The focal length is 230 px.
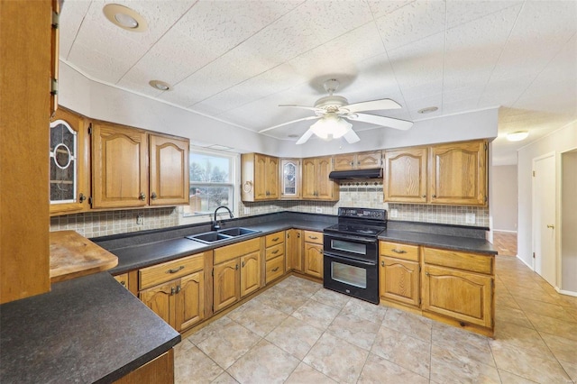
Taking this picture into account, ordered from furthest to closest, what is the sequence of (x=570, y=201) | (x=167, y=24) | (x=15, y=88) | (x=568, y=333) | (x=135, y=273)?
(x=570, y=201) → (x=568, y=333) → (x=135, y=273) → (x=167, y=24) → (x=15, y=88)

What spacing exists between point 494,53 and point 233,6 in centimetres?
167

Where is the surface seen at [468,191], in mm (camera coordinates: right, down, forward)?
(2004, -5, 2520)

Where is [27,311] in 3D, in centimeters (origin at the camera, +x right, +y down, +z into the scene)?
(-125, 57, 108)

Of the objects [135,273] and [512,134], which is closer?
[135,273]

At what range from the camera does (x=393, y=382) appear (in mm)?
1693

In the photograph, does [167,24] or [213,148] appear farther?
[213,148]

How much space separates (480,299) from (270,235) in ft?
7.83

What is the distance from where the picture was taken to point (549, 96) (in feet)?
6.98

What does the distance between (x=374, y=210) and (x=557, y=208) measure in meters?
2.43

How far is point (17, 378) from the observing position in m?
0.71

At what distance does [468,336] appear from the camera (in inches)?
87.0

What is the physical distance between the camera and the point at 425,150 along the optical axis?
2768 mm

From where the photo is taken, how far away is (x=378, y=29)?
1273 mm

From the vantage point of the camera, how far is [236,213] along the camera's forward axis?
3.45m

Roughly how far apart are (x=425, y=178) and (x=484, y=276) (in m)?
1.15

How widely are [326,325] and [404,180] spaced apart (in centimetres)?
196

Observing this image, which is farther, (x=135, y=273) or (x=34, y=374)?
(x=135, y=273)

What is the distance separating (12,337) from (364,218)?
11.2 feet

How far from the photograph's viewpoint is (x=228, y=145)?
9.94 feet

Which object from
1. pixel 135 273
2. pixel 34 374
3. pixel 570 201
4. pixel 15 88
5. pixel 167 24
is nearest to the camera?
pixel 15 88

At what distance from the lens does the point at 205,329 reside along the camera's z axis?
2301 millimetres

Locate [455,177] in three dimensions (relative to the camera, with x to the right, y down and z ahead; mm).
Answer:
(1912, -170, 2586)
